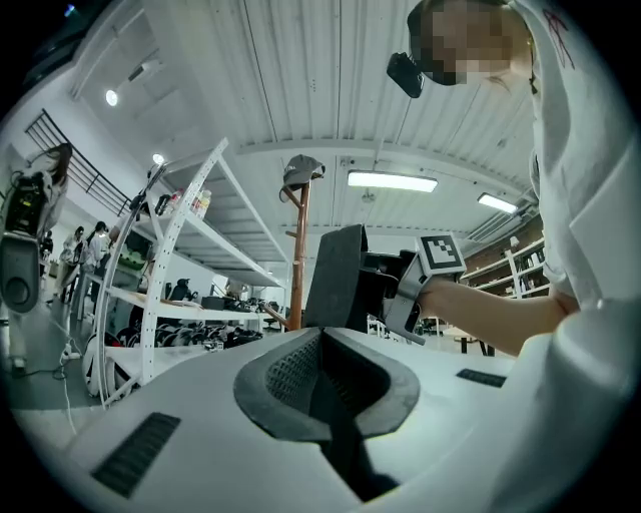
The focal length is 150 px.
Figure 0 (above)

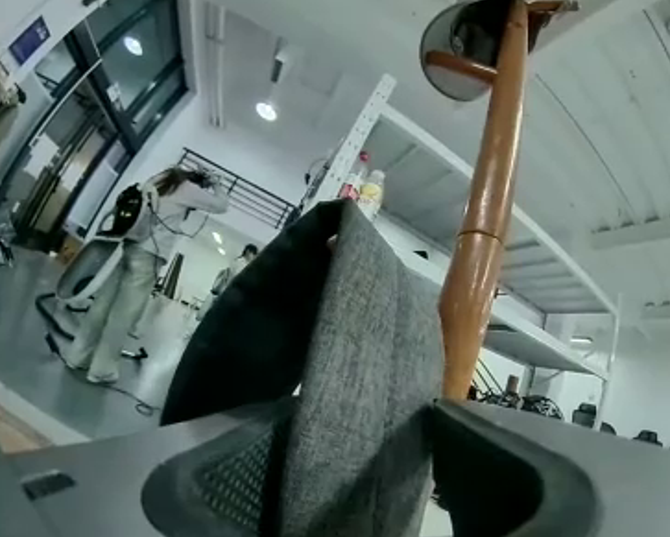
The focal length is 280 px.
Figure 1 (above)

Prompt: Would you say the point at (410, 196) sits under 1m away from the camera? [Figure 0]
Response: No.

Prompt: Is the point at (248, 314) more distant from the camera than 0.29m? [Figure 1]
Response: No.

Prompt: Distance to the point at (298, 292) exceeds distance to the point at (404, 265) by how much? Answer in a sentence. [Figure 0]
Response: The point at (298, 292) sits 0.22m further back.

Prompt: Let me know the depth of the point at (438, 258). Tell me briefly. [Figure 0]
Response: 0.17m or so.

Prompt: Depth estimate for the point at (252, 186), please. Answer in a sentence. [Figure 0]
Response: Its depth is about 2.21m.

